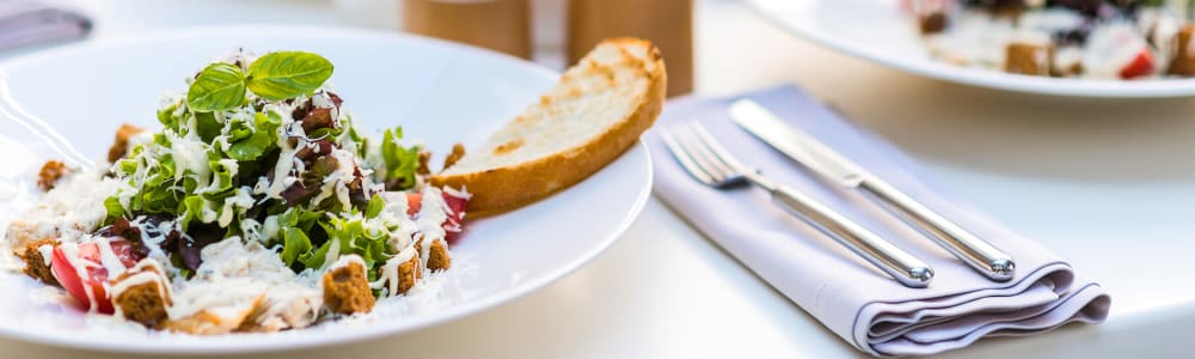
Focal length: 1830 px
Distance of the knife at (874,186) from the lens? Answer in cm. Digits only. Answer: 78.1
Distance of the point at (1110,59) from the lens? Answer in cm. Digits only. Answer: 94.6
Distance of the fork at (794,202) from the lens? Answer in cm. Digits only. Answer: 77.3
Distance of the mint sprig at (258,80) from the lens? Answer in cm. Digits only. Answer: 69.1
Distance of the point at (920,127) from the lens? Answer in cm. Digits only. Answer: 93.0
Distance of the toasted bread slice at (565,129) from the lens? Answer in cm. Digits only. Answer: 79.7
